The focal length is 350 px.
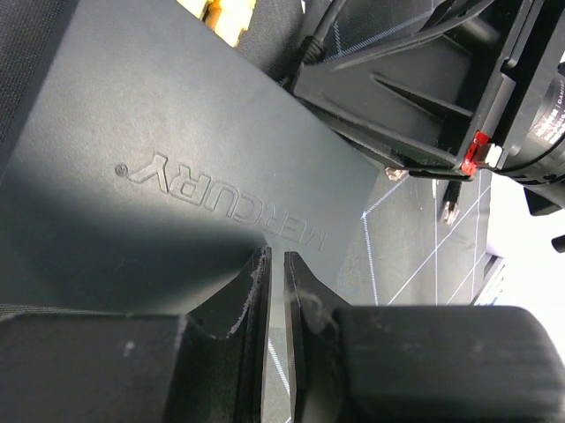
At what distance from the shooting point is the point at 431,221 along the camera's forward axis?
12.90 inches

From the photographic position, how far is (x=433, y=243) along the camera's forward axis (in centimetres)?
34.3

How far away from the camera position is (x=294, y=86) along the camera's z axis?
147 millimetres

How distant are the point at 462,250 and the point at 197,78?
1.285 ft

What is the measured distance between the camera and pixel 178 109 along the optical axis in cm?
10.9

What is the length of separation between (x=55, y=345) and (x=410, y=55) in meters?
0.169

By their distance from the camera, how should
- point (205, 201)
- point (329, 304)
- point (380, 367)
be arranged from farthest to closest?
point (205, 201)
point (329, 304)
point (380, 367)

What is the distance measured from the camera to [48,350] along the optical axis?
3.1 cm

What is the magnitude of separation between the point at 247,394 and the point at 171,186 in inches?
2.86

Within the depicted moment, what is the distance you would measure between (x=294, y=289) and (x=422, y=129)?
4.27 inches

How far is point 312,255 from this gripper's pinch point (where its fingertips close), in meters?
0.031

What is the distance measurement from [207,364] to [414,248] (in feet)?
0.997

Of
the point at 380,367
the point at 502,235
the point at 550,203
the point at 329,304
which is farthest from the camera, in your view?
the point at 502,235

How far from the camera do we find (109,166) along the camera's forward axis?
100 millimetres

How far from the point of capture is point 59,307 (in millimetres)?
102

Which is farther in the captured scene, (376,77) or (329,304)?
(376,77)

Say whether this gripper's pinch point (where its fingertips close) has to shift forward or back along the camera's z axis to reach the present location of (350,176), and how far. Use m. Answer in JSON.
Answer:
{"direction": "forward", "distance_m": 0.030}

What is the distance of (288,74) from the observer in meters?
0.166

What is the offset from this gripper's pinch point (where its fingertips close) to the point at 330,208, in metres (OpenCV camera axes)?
(0.027, -0.021, 0.026)

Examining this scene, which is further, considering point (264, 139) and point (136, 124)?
point (264, 139)

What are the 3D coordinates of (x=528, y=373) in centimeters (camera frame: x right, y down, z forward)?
(2.2, 1.4, 3.0)

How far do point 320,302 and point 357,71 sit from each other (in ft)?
0.357

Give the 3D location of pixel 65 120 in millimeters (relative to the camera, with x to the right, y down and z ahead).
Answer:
(-57, -24, 90)

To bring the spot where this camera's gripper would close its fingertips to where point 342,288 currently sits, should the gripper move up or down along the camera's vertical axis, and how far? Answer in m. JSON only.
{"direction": "down", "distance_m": 0.036}

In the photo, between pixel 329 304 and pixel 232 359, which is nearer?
pixel 232 359

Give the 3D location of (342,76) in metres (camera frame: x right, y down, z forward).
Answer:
(0.025, -0.060, 0.150)

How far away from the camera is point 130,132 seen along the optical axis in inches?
3.98
